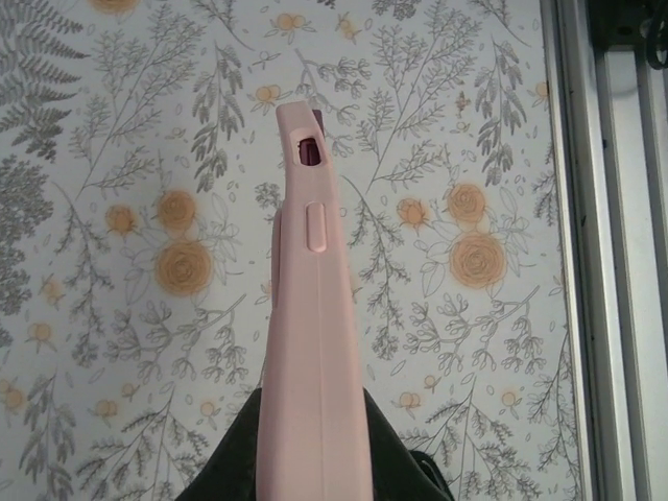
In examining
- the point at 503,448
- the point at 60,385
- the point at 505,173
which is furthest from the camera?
the point at 505,173

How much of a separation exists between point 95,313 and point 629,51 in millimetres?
428

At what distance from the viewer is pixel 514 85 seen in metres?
0.339

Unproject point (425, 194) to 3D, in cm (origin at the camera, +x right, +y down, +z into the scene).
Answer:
(6.4, -3.9, 32.4)

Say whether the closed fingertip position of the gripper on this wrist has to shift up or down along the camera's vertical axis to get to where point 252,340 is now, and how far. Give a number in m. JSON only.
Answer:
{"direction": "down", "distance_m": 0.027}

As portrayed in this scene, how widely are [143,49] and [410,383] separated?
30.3 cm

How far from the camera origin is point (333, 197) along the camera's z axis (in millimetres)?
99

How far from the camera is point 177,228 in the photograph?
12.08 inches

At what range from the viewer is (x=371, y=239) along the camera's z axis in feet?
1.042

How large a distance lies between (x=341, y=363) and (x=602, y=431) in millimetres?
327

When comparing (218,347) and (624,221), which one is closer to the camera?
(218,347)

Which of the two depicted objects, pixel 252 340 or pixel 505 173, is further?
pixel 505 173

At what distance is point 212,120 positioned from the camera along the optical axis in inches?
12.46

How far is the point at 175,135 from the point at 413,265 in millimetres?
191

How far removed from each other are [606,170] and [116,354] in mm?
368

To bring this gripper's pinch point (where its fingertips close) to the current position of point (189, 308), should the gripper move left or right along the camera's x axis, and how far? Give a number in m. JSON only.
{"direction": "left", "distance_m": 0.094}

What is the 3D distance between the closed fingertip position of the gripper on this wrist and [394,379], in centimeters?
22.5

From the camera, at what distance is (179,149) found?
1.024 ft

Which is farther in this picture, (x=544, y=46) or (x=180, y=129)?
(x=544, y=46)

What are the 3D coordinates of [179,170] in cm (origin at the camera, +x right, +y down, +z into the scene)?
(-10.9, -5.6, 31.1)

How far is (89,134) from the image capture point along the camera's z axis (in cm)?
30.8

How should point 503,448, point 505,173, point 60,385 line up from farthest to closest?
point 505,173 > point 503,448 > point 60,385

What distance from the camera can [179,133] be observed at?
1.028 ft

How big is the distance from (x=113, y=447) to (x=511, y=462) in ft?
0.875

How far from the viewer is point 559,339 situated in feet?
1.056

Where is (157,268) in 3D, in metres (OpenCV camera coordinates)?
(-0.122, 0.013, 0.303)

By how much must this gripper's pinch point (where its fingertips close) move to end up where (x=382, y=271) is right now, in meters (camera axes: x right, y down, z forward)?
(0.038, -0.019, 0.221)
